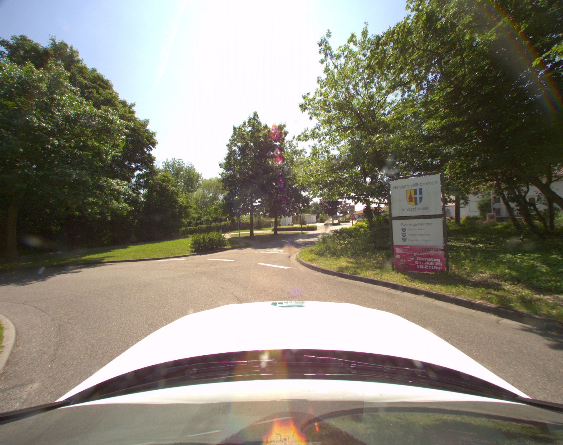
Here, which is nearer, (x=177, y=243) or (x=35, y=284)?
(x=35, y=284)

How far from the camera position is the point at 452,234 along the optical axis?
1216 cm

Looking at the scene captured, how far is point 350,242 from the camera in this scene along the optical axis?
10732mm

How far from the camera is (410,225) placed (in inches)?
227

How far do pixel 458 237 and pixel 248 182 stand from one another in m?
16.7

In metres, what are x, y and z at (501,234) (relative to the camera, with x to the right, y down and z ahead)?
(10.79, 0.68, 10.52)

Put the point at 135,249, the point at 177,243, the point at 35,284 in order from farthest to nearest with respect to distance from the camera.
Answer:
1. the point at 177,243
2. the point at 135,249
3. the point at 35,284

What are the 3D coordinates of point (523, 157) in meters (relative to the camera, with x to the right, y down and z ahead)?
(8.18, -2.15, 7.23)

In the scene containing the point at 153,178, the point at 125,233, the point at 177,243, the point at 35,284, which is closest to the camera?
the point at 35,284

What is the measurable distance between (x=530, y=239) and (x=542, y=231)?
2.27m

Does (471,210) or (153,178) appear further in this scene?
(471,210)

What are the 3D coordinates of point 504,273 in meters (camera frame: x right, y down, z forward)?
(4.79, 1.13, 4.62)

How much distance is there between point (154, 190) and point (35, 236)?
9.94 metres

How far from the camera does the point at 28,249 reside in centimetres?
1548

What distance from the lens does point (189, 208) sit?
28.2 meters

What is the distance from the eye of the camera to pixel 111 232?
20389 mm

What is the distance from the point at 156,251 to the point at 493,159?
58.4 ft

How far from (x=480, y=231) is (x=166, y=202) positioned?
90.7 ft

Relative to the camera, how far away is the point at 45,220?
1661 cm

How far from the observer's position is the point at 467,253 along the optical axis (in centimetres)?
664

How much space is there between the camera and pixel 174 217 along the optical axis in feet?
87.7

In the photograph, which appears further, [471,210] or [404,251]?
[471,210]

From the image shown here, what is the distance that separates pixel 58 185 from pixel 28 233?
34.5 ft
